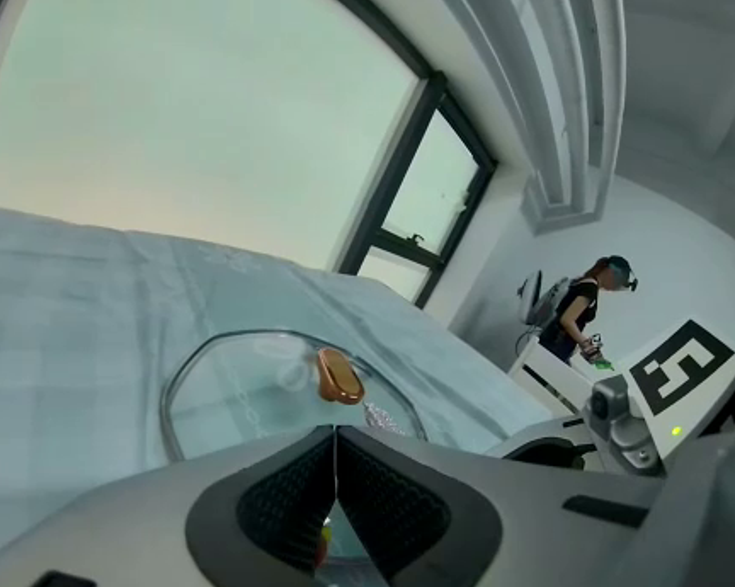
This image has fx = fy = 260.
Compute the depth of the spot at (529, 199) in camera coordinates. 181.9 cm
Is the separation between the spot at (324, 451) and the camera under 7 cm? no
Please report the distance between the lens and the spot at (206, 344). 27.3 cm
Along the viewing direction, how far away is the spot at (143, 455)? 12.9 cm
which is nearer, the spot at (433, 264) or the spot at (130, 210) the spot at (130, 210)
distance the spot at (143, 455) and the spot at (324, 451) 16.3 cm
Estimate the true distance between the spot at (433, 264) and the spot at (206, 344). 177.8 cm
